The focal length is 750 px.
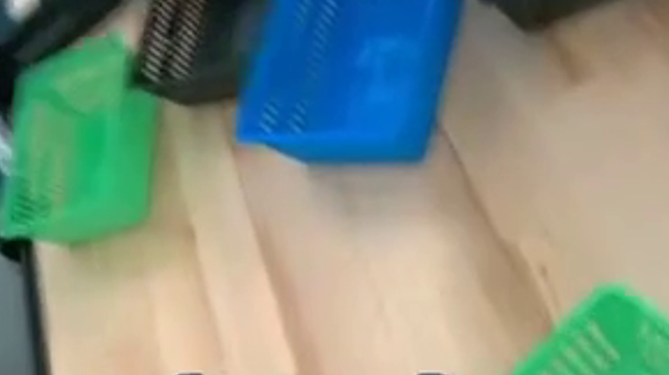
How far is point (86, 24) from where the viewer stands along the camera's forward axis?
2.319ft

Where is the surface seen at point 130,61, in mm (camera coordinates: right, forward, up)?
(-155, 570, 95)

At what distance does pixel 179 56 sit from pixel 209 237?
0.161 meters

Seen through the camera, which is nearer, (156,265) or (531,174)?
(531,174)

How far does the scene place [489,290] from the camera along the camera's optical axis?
1.349 ft

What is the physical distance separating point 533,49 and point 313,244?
17.3cm

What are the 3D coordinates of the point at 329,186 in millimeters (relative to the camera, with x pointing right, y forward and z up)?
(-4, 492, 0)

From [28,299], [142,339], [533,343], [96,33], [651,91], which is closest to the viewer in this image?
[533,343]

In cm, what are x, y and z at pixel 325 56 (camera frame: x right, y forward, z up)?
(-0.8, 53.9, 8.9)

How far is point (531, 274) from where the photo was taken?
40.5 centimetres

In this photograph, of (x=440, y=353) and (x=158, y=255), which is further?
(x=158, y=255)

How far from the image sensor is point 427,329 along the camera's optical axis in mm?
417

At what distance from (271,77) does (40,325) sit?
0.272m

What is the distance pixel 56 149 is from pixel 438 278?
1.187ft

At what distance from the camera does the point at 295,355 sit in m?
0.447

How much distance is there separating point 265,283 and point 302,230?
0.042m

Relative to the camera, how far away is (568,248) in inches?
15.81

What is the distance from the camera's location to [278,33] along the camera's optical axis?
0.502 metres

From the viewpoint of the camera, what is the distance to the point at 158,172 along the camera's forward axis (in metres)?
0.578

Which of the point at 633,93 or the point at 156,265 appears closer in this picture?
the point at 633,93

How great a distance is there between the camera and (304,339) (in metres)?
0.450

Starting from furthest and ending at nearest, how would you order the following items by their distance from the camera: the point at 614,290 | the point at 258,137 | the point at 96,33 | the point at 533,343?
1. the point at 96,33
2. the point at 258,137
3. the point at 533,343
4. the point at 614,290

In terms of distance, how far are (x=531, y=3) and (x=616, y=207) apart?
0.411ft
